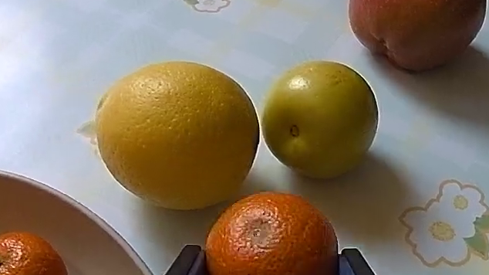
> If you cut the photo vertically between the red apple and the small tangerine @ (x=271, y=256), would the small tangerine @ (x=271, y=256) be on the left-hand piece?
yes
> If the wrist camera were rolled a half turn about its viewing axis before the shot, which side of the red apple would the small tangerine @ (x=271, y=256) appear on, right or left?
right
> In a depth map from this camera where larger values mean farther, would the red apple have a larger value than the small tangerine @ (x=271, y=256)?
yes
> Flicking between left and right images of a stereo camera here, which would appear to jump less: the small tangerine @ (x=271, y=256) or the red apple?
the red apple
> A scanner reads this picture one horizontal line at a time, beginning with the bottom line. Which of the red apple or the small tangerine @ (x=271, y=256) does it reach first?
the small tangerine
